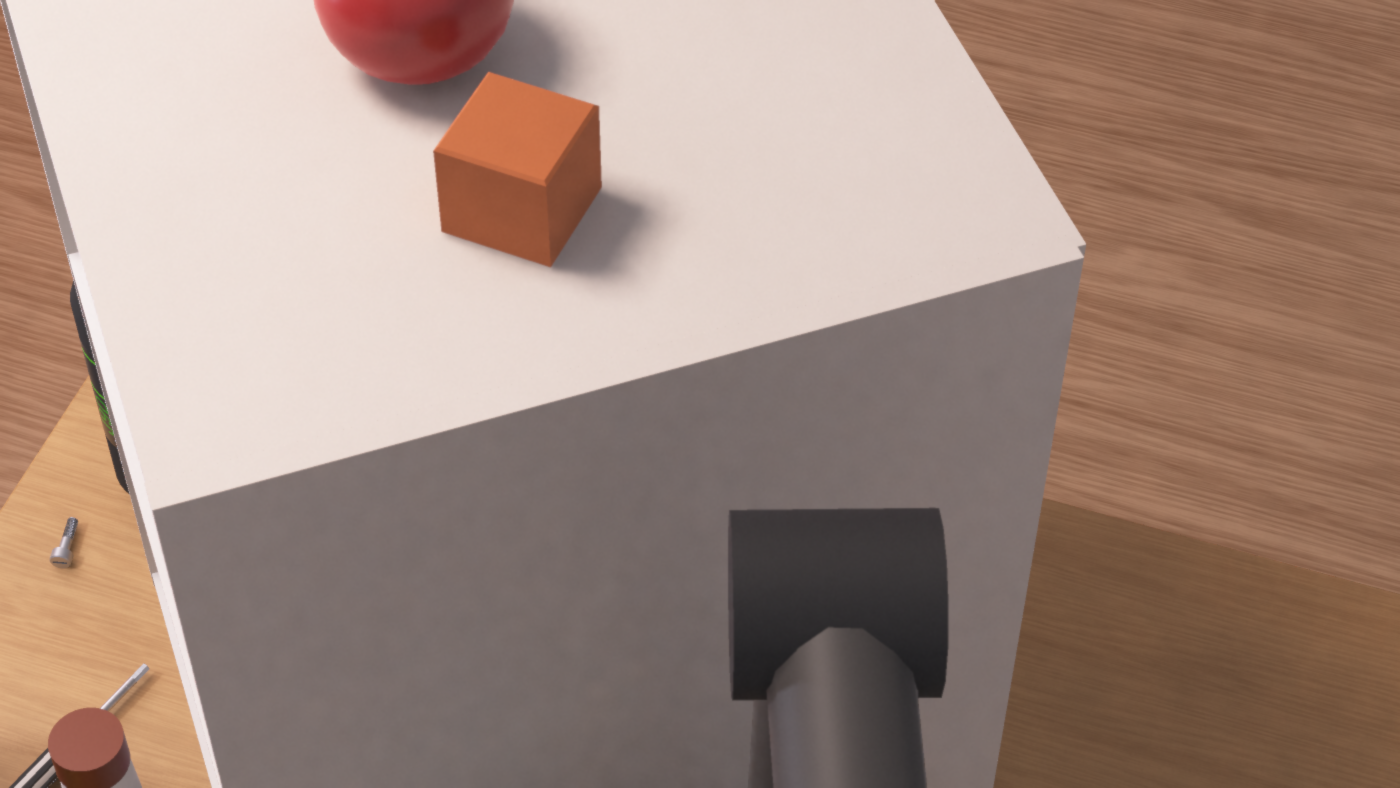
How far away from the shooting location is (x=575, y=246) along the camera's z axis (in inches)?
33.79

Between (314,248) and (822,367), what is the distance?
0.170 m

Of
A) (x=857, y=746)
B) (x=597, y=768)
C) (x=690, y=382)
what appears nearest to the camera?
(x=857, y=746)

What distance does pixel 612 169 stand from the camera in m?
0.881

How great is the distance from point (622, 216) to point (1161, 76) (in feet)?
6.130

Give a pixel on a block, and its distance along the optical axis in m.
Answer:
(518,168), 0.825 m

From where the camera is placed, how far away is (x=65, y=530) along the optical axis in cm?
139.5

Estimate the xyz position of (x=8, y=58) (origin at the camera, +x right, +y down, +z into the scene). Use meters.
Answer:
(-0.699, -0.339, 2.659)

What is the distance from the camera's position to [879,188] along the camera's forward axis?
87.6 centimetres

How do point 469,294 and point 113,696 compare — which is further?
point 113,696

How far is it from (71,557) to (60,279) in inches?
44.46

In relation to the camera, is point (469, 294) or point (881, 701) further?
point (469, 294)

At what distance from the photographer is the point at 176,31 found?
0.924 m

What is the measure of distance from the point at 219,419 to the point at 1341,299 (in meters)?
1.811

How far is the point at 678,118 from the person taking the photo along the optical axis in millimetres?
897

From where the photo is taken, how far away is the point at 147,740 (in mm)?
1321

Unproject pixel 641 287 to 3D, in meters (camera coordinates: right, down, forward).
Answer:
(-0.019, -0.034, 0.847)

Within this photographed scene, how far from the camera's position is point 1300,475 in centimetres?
232.3
